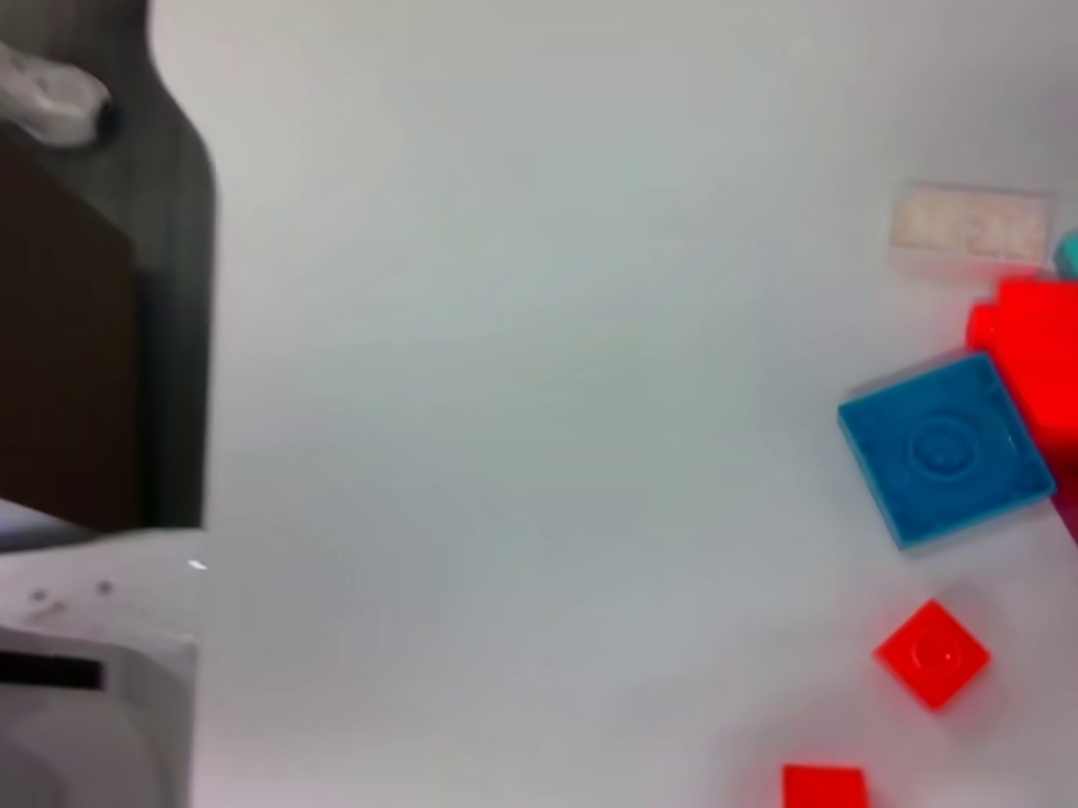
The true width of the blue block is 33 mm.
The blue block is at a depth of 209 mm.
